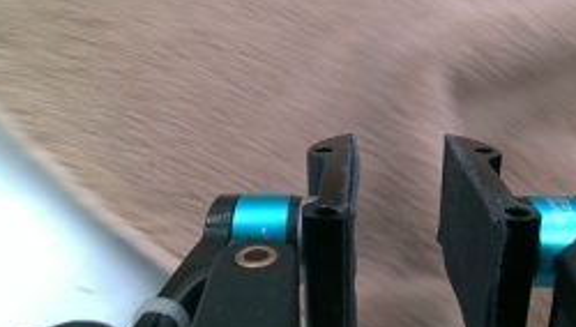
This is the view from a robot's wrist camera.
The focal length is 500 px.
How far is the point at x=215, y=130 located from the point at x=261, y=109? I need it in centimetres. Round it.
Approximately 2 centimetres.

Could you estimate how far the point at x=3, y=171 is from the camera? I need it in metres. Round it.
The point at x=3, y=171 sits about 0.16 metres away.

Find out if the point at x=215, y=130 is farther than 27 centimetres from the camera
No

